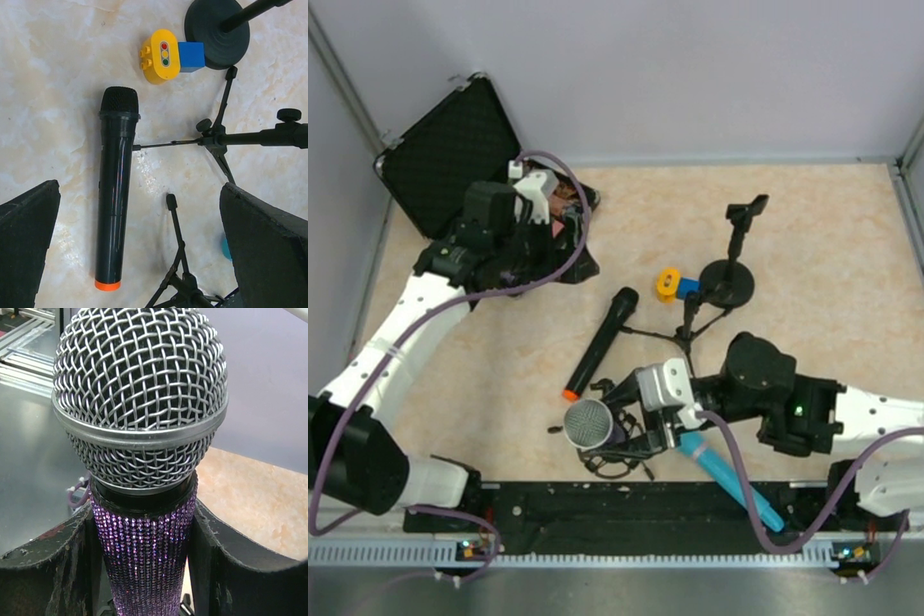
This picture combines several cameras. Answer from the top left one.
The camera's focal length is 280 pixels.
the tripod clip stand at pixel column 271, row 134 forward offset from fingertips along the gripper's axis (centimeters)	12
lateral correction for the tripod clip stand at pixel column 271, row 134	right
